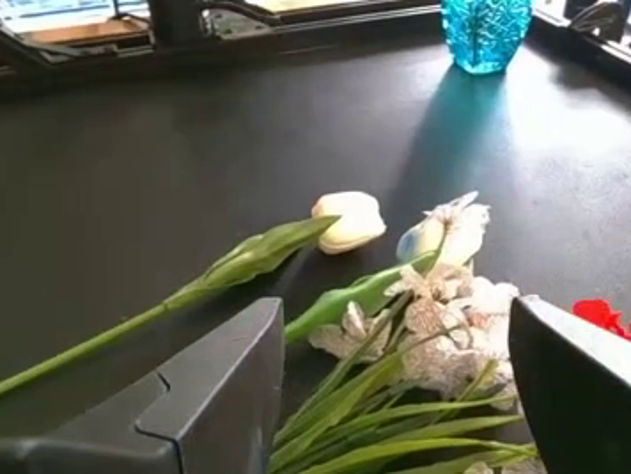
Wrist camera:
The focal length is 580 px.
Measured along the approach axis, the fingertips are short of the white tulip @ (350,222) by 21 centimetres.
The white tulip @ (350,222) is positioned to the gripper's left.
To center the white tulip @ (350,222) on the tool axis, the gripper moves 1 centimetre to the left and 6 centimetres down.
